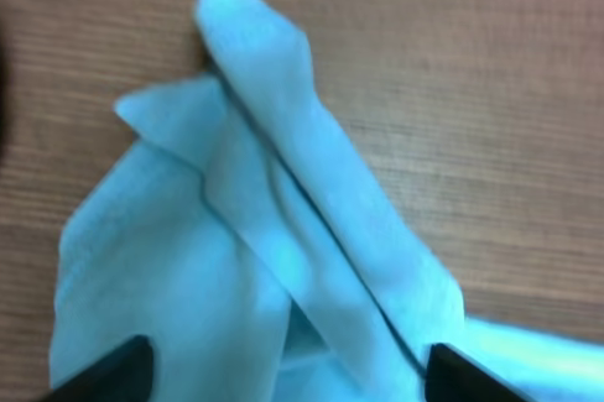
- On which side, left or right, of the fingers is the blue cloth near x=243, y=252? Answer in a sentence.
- In the photo, the blue cloth near x=243, y=252 is found to the left of the gripper.
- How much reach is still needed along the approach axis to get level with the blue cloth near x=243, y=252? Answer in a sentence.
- Along where the gripper points, the separation between its tips and the blue cloth near x=243, y=252 is 5.0 centimeters.
